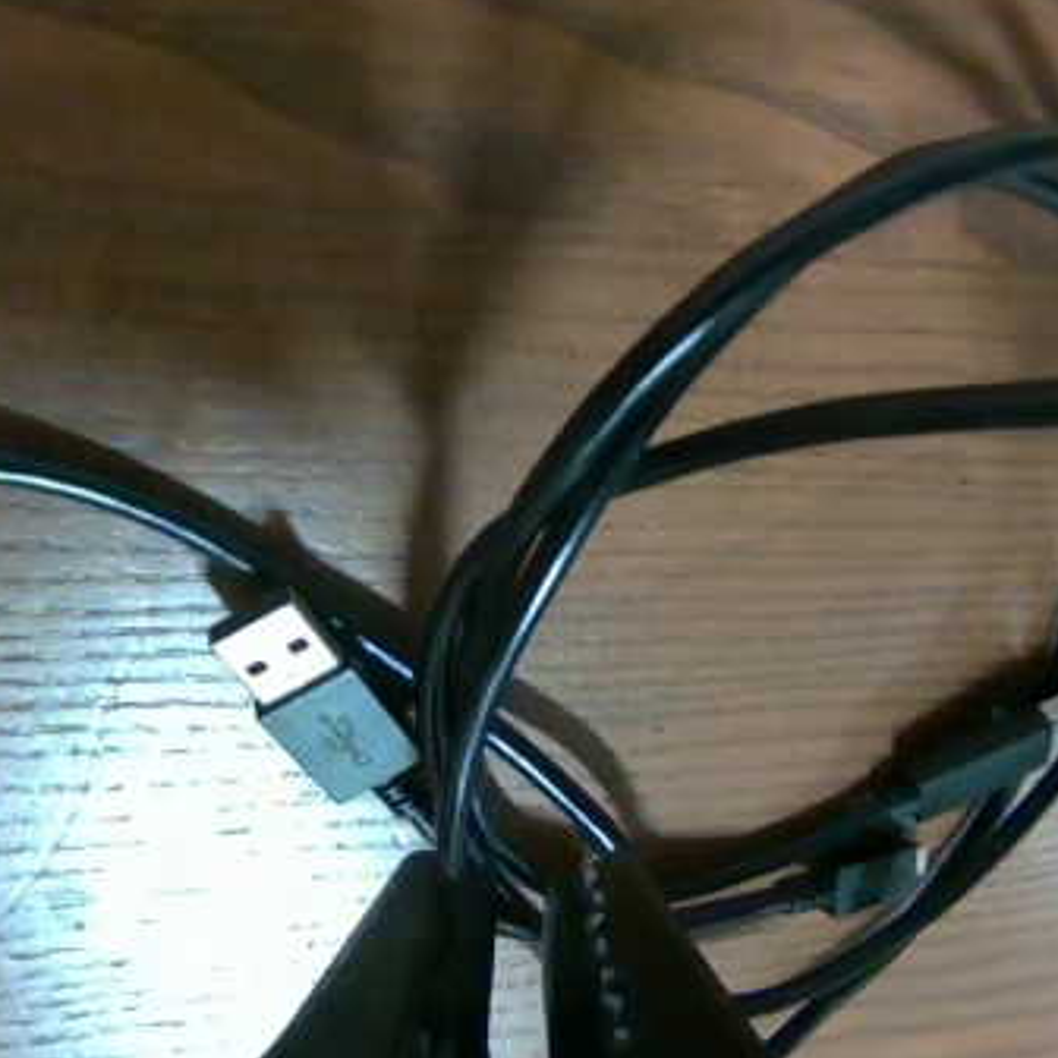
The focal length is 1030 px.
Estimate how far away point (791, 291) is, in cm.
15.0
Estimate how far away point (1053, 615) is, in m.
0.192
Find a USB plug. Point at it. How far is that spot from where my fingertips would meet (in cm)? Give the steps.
Where the fingertips would meet: pixel (510, 911), depth: about 9.5 cm
USB plug: pixel (319, 710), depth: about 13.5 cm
Forward = object depth - fingertip depth = 13.5 - 9.5 = 4.0 cm
Right of the fingertips: about -2.6 cm
Down from the fingertips: about -1.2 cm
Straight-line distance = sqrt(forward^2 + right^2 + down^2) = sqrt(4.0^2 + (-2.6)^2 + (-1.2)^2) = 4.9 cm
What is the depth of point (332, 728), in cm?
13.7
